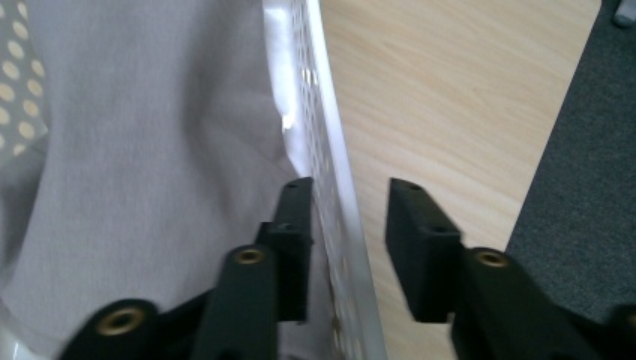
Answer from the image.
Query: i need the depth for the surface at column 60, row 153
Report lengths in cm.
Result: It's 17.4 centimetres away.
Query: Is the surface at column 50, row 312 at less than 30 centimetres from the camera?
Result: Yes.
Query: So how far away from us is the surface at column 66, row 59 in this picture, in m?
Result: 0.179 metres.
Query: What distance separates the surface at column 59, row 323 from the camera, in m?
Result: The surface at column 59, row 323 sits about 0.156 metres away.
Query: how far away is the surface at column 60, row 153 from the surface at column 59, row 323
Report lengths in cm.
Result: It's about 8.6 centimetres.
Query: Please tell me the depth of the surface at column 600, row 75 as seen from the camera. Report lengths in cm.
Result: 124.8 centimetres, roughly.
